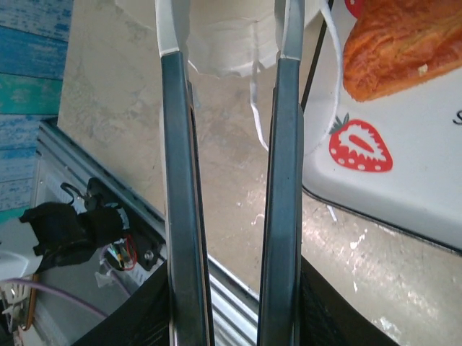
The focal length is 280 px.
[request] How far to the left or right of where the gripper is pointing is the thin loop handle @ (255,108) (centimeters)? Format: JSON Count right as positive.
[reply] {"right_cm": 2.2}
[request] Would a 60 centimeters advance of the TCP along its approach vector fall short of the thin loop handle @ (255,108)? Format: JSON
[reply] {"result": false}
